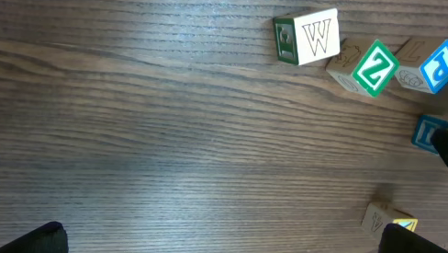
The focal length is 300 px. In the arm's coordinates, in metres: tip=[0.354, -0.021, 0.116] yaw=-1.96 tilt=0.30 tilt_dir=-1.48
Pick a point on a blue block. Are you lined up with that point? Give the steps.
Blue block: at (431, 123)
Going straight down, the gripper lands at: (169, 128)
Error right in the image ≈ 0.225 m
Error up in the image ≈ -0.008 m
Image right, in the arm's axes = (cos(yaw), sin(yaw)) = (cos(-1.96), sin(-1.96)) = (-0.379, -0.925)
Image up, in the arm's axes = (-sin(yaw), cos(yaw)) = (0.925, -0.379)
Move = error right × image right + error up × image up = 0.225 × (-0.379, -0.925) + (-0.008) × (0.925, -0.379) = (-0.093, -0.205) m
Goal = tip + move = (0.354, -0.021) + (-0.093, -0.205) = (0.261, -0.226) m
Distance to move = √((-0.093)² + (-0.205)²) = 0.225 m
Lined up (within 0.02 m)? 0.225 ≥ 0.02, so no
